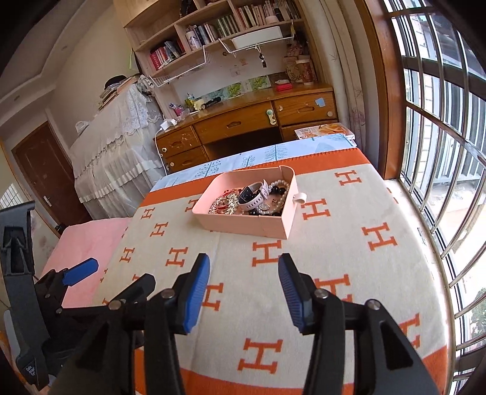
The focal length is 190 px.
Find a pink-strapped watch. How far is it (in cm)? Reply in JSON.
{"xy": [248, 192], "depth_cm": 37.1}
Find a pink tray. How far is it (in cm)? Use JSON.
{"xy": [258, 225], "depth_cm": 28.0}
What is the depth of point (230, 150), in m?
1.300
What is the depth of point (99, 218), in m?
1.816
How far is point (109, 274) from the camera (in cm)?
35.7
